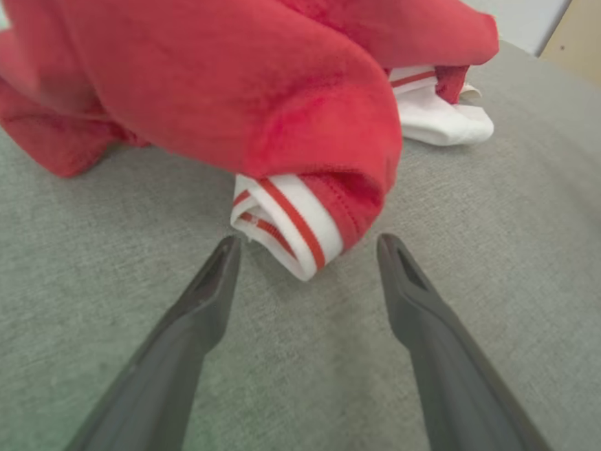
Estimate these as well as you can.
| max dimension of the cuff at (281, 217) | 0.044 m |
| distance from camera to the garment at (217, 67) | 0.086 m |
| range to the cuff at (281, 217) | 0.102 m |
